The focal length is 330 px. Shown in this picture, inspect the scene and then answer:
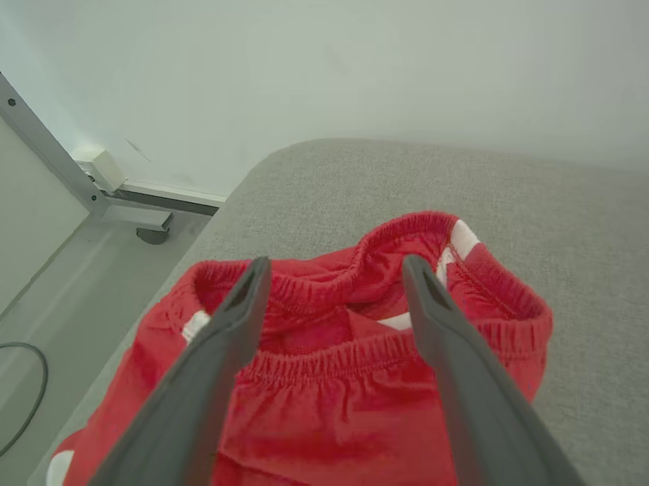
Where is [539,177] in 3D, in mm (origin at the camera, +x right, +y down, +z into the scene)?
(182, -56, 269)

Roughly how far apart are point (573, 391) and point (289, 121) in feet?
1.491

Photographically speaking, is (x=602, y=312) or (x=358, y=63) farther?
(x=358, y=63)

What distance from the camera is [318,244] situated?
24.4 cm

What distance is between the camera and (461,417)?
0.210ft

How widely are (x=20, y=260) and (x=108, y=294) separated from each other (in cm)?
17.0

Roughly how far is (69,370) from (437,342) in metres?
0.742

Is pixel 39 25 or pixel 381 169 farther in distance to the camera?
pixel 39 25

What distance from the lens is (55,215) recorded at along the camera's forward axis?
671 mm

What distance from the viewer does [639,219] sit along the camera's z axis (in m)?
0.222

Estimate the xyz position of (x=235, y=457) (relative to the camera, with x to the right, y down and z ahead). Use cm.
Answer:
(-3.6, 8.7, 12.6)

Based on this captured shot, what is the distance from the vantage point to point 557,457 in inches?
1.95

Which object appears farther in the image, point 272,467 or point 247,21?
point 247,21

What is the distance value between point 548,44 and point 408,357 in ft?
1.218

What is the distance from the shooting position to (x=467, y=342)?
72mm

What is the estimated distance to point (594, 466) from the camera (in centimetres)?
12.8

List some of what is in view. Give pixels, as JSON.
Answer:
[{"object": "metal frame leg", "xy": [43, 146]}]

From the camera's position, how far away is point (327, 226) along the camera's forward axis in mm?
258
